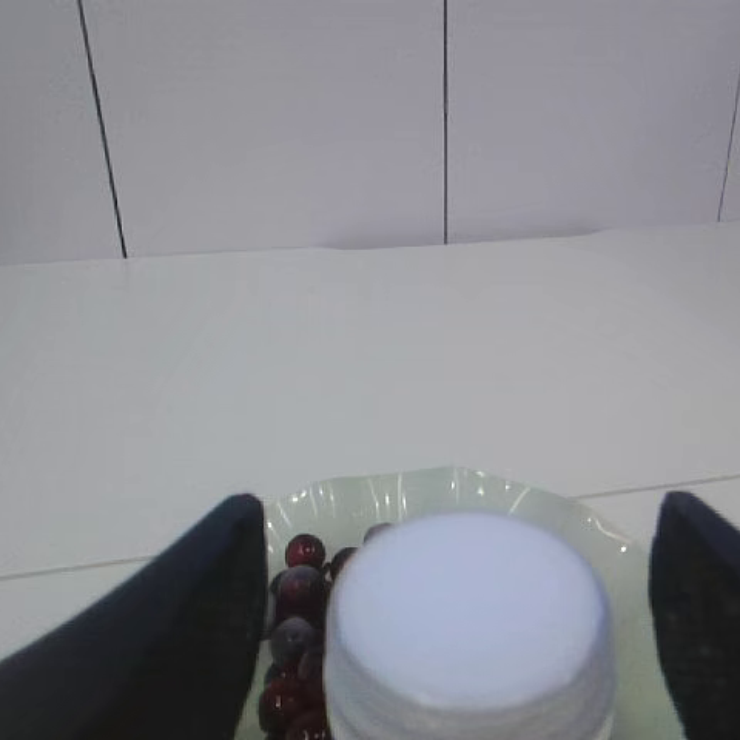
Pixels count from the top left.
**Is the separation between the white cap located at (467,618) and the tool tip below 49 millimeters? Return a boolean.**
True

